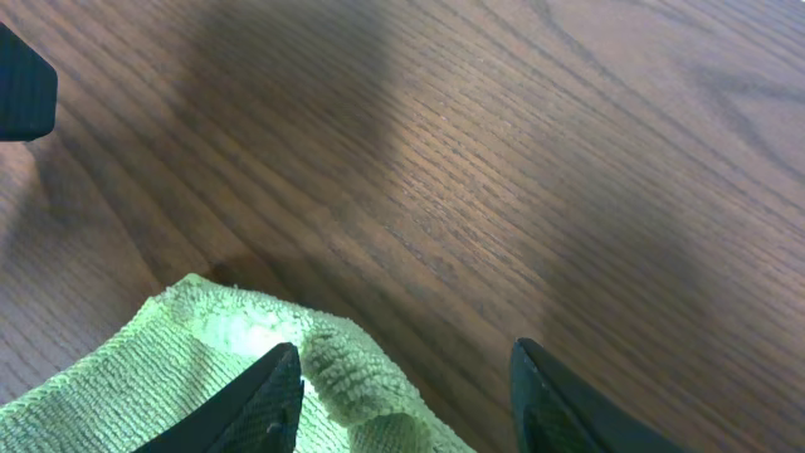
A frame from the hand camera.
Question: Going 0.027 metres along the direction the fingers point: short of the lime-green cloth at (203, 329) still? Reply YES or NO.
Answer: YES

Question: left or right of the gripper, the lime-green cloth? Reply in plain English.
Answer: Left, no doubt.

